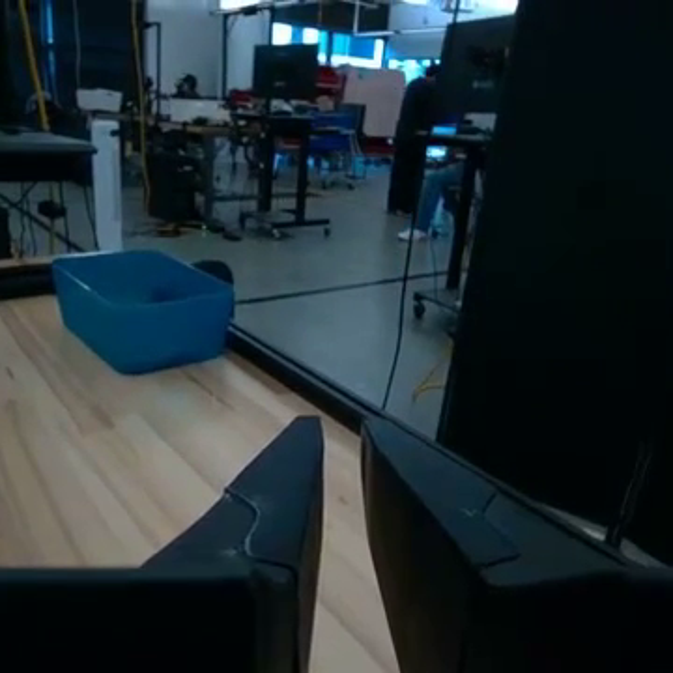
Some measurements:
You're trying to reach the blue tray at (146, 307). Move left or right?
=> left
In the approach direction, what's the distance between the fingertips and the blue tray?
=> about 40 cm
